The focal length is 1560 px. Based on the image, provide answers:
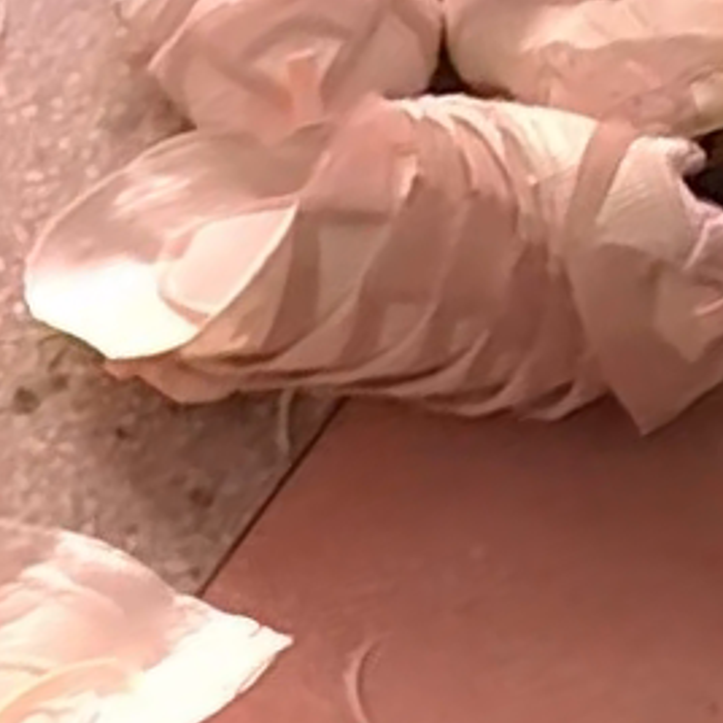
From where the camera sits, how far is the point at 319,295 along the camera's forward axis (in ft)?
2.479

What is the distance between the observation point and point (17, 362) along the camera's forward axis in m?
0.858

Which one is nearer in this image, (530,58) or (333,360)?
(333,360)

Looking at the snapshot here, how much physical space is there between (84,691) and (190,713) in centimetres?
6.1

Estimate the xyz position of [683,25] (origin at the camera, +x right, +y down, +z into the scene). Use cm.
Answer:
(16.2, -17.0, 81.2)

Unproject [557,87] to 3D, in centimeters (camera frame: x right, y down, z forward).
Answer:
(10.4, -14.7, 85.7)

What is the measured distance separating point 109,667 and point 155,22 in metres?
0.470

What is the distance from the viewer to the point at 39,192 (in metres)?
0.917

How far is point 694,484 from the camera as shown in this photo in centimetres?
83.2

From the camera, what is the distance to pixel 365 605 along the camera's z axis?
31.19 inches

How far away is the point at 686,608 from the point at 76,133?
45.1 centimetres

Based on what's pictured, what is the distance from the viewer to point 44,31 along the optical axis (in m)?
0.991

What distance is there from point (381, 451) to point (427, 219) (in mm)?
150

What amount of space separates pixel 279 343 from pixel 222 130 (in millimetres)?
149

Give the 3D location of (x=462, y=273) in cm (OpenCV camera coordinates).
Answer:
(4.9, -4.3, 77.5)

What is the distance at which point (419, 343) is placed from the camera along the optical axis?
2.573 feet

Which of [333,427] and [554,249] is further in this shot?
[333,427]

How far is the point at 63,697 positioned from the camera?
1.786 ft

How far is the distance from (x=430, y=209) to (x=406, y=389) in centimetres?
10.6

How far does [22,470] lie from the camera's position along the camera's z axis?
82.4cm

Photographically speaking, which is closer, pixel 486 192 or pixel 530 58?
pixel 486 192
